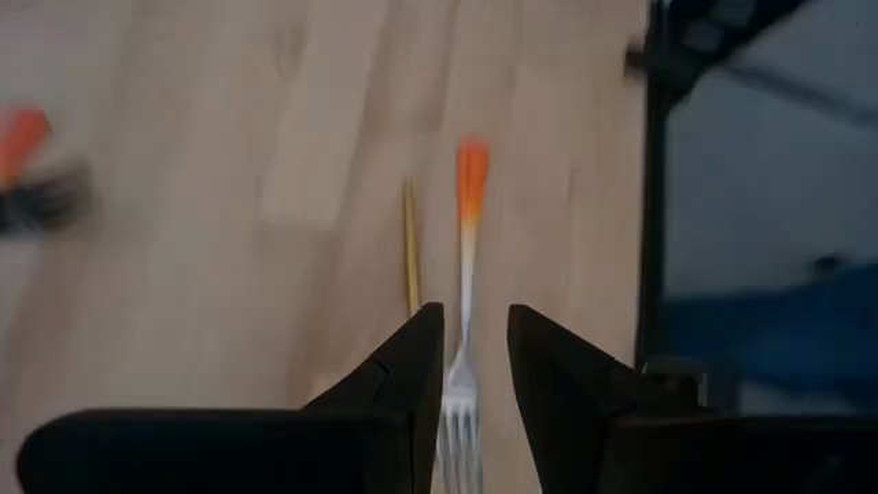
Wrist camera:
<question>Would you say the claw sits to the right of the gold utensil located at (410, 247)?</question>
<answer>yes</answer>
<question>Determine whether a 4 inches forward translation of the gripper moves the fingertips beyond the point level with the orange handle located at (467, 261).</question>
<answer>no</answer>
<question>Say whether the orange handle located at (467, 261) is more than 1.3 inches off the line the gripper points along.</question>
<answer>yes</answer>
